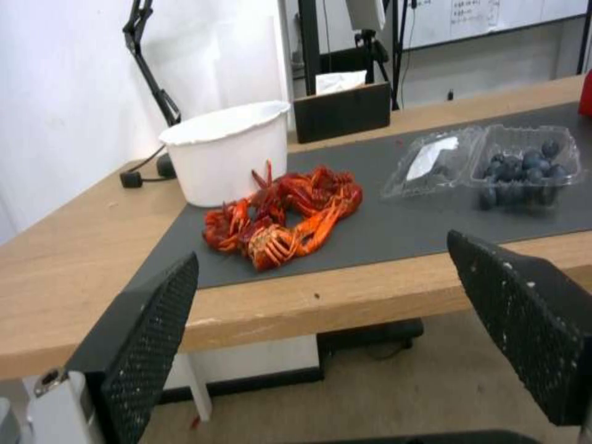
Operator: I wonder if point (523, 409) is further away from the camera than point (367, 269). True or false?
Robot: True.
Operator: I wonder if point (563, 232) is further away from the camera than point (251, 427). True or false?
Robot: False.
Operator: I wonder if point (542, 34) is further away from the camera than point (201, 414). True or false?
Robot: True.
Operator: Depth reading at point (219, 356) (centimetres)?
Robot: ~115.4 centimeters.
Operator: What's the spatial distance between point (542, 34) and point (563, 232) (centimetres)?
Robot: ~355.6 centimeters.
